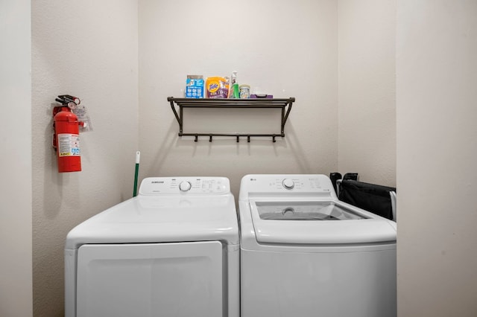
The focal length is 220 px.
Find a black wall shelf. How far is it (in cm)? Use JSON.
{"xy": [229, 104], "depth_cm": 161.2}
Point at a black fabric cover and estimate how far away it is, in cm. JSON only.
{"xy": [367, 196], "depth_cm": 120.2}
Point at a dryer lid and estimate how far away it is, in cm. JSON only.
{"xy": [161, 222], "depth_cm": 92.7}
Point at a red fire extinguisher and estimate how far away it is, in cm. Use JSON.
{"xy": [67, 135], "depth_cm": 95.3}
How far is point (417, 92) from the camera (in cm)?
76.7
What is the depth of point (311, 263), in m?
0.87
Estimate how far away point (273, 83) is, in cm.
173.5
